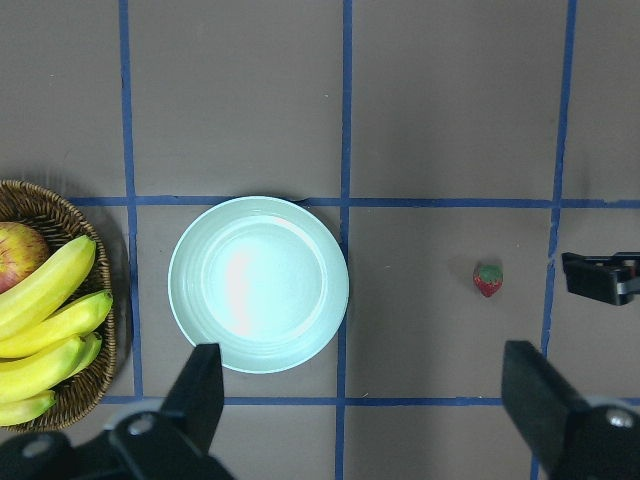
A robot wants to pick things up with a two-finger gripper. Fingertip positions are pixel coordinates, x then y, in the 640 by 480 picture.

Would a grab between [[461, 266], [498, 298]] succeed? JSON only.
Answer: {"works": true}

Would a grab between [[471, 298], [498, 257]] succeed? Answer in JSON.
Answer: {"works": true}

